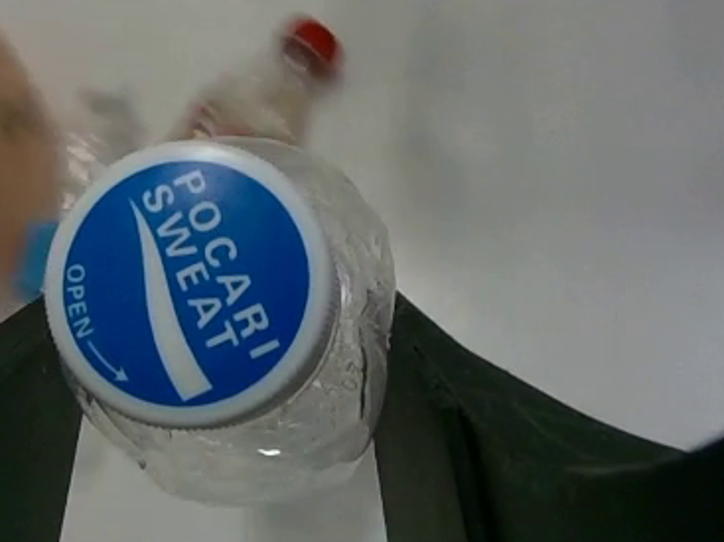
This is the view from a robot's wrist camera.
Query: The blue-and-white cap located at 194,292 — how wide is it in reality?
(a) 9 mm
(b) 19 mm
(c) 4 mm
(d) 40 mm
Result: d
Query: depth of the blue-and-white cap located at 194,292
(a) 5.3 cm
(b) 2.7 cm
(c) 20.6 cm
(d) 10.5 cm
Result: d
